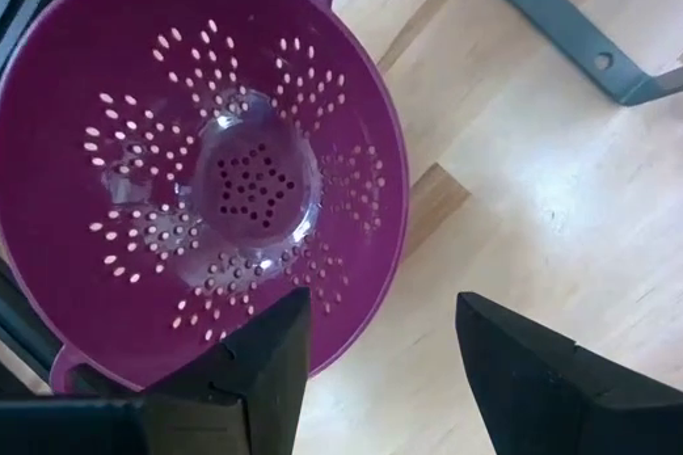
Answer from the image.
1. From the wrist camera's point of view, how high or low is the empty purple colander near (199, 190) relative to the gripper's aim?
6mm up.
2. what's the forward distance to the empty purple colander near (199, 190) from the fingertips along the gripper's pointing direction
Roughly 97mm.
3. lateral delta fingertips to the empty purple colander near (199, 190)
79mm left.
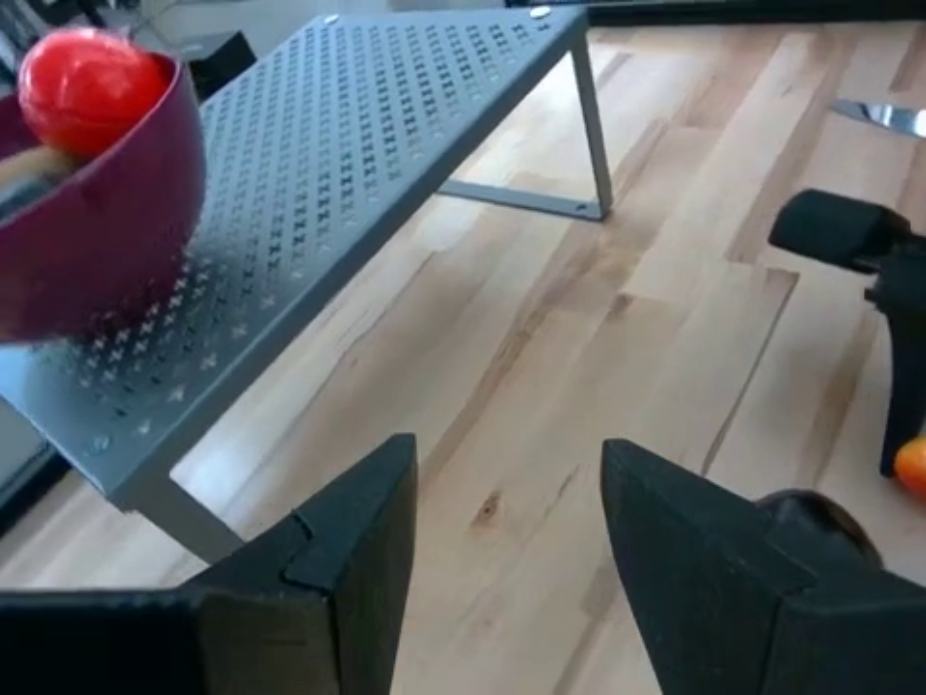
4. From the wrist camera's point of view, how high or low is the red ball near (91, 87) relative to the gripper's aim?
70mm up.
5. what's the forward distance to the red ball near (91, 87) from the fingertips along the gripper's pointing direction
Roughly 158mm.
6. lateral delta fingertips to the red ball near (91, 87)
148mm left.
